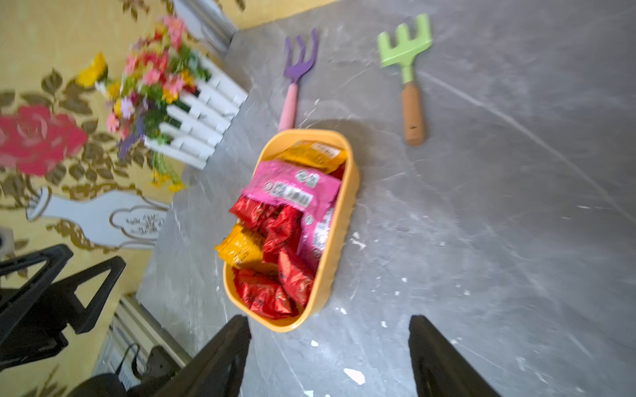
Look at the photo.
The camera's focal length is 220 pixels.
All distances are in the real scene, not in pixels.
point-to-point distance the spot at pixel 88,146–the spot at pixel 326,256: 23.0 in
nearer the camera, the spot at pixel 301,121 or the spot at pixel 326,256: The spot at pixel 326,256
the spot at pixel 320,187 depth: 11.0 in
depth gap the spot at pixel 88,146 vs the spot at pixel 556,224: 10.4 in
the spot at pixel 519,375 range from camera: 8.0 in
d(the spot at pixel 519,375, the spot at pixel 556,224): 5.4 in
camera depth of the spot at pixel 441,178: 11.0 in
